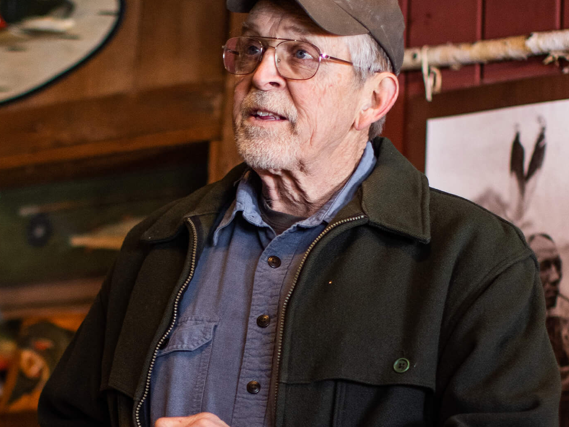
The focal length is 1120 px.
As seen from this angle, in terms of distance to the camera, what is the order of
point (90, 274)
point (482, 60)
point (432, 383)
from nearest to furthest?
1. point (432, 383)
2. point (482, 60)
3. point (90, 274)

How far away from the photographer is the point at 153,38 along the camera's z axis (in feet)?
8.99

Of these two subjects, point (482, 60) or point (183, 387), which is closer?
point (183, 387)

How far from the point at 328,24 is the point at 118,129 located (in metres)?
1.18

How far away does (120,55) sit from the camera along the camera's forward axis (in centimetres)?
277

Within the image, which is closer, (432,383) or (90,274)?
(432,383)

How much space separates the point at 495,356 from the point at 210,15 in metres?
1.49

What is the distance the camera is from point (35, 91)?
285 centimetres

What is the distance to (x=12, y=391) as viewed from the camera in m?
2.69

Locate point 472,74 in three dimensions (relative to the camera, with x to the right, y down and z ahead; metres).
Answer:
(0.38, -0.28, 2.34)

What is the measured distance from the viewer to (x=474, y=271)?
1.47 meters

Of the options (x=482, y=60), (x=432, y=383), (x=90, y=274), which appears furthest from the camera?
(x=90, y=274)

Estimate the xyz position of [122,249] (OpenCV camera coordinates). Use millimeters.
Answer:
(-263, 59, 1819)

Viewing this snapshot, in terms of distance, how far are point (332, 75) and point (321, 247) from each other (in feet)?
0.95

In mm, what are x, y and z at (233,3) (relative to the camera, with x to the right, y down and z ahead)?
(-79, -324, 1748)

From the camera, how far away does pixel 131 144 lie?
2677mm

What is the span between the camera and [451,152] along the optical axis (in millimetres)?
2295

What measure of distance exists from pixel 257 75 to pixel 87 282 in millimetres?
1338

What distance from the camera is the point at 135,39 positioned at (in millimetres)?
2765

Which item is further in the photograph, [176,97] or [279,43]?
[176,97]

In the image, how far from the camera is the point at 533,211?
2.20 meters

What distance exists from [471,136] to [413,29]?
29 centimetres

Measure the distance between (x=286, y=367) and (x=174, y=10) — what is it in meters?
1.48
